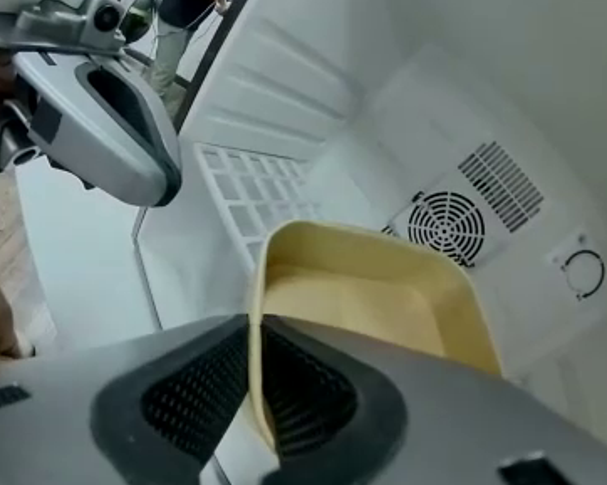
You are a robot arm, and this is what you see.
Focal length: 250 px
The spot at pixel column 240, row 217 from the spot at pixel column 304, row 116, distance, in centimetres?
14.0 cm
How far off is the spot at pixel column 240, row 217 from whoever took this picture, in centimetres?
19.2 cm
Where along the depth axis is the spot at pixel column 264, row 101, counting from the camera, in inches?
8.0 in
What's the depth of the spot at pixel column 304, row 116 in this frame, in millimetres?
251 mm
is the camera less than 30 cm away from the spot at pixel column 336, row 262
yes
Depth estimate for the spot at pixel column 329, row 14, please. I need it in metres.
0.152 m
